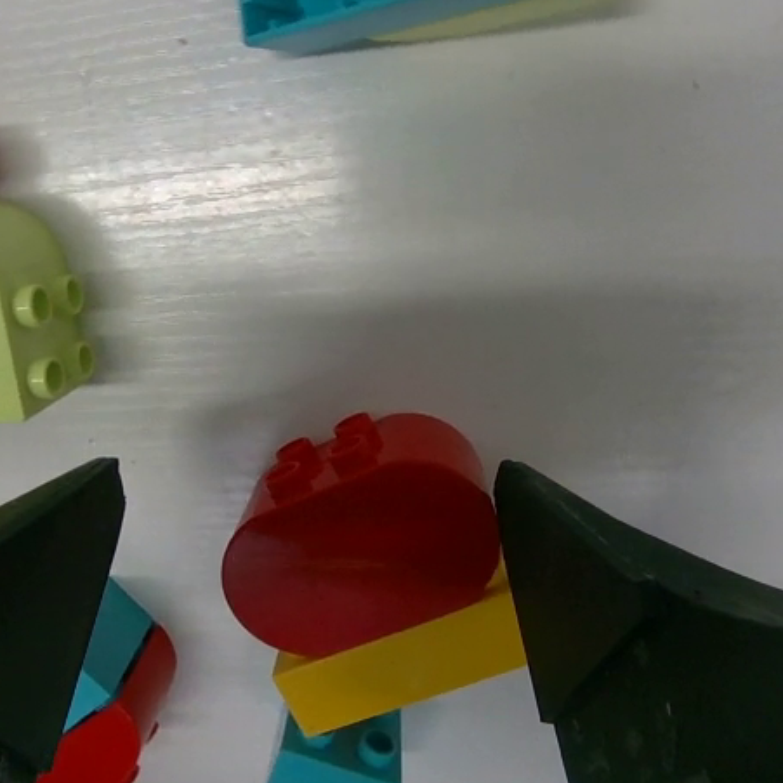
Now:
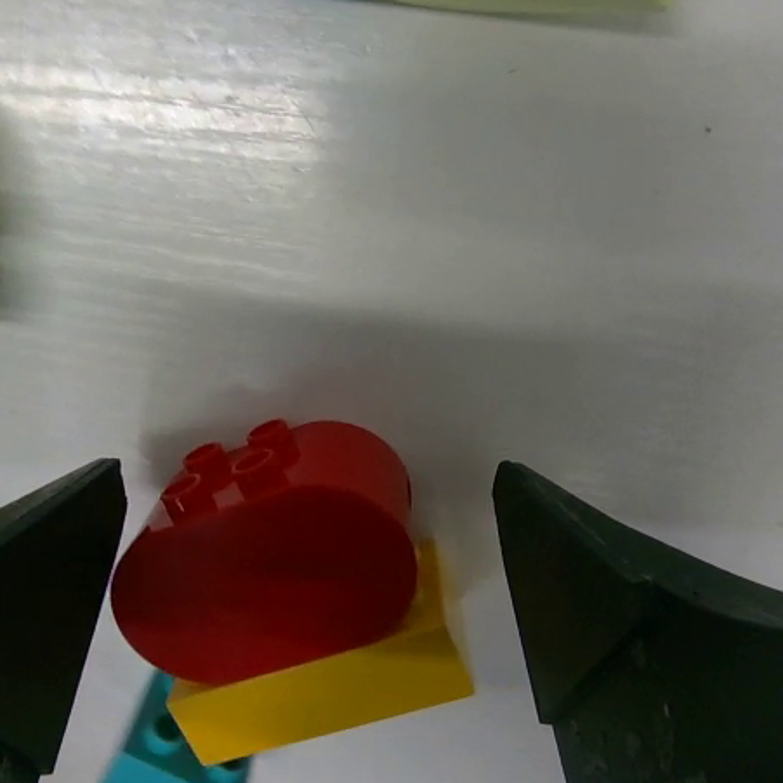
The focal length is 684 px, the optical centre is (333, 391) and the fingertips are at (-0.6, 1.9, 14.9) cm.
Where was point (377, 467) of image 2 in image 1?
[455, 445]
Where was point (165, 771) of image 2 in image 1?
[323, 761]
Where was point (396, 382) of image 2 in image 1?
[458, 369]
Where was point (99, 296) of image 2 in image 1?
[193, 343]
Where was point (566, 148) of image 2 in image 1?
[569, 130]
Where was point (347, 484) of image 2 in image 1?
[431, 458]
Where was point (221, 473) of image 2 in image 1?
[313, 462]
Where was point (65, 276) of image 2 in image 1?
[162, 333]
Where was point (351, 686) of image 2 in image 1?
[448, 649]
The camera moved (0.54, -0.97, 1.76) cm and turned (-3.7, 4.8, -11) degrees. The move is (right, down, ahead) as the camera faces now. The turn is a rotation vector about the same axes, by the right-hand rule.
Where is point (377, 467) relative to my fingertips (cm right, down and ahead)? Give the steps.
In image 1: (455, 445)
Lens distortion: small
Without the rotation = (455, 445) rotated by (3.7, -4.8, 11) degrees = (388, 417)
Parallax in y = 417 - 467 = -50 px
Pixels from centre = 417 - 391 = 26 px
Depth = (focal length * move down - pixels from centre * move ahead) / parallax = (684 * (-0.97) - 26 * 1.76) / (-50) = (-663.48 - 45.76) / (-50) = -709.24 / (-50) = 14.2 cm
Right of the camera = (x - centre x) * depth / focal length = (377 - 333) * 14.2 / 684 = 0.9 cm
Down from the camera = (y - centre y) * depth / focal length = (467 - 391) * 14.2 / 684 = 1.6 cm
From the fingertips = (right, down, depth) - fingertips = (0.9, 1.6, 14.2) - (-0.6, 1.9, 14.9) = (1.5, -0.3, -0.7) cm
Between the fingers? yes
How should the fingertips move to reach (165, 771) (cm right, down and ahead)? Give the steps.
In image 1: (323, 761)
Lens distortion: small
Without the rotation = (323, 761) rotated by (3.7, -4.8, 11) degrees = (202, 695)
Parallax in y = 695 - 771 = -76 px
Pixels from centre = 695 - 391 = 304 px
Depth = (focal length * move down - pixels from centre * move ahead) / parallax = (684 * (-0.97) - 304 * 1.76) / (-76) = (-663.48 - 535.04) / (-76) = -1198.52 / (-76) = 15.8 cm
Right of the camera = (x - centre x) * depth / focal length = (165 - 333) * 15.8 / 684 = -3.9 cm
Down from the camera = (y - centre y) * depth / focal length = (771 - 391) * 15.8 / 684 = 8.8 cm
From the fingertips = (right, down, depth) - fingertips = (-3.9, 8.8, 15.8) - (-0.6, 1.9, 14.9) = (-3.3, 6.9, 0.9) cm
Between the fingers? no
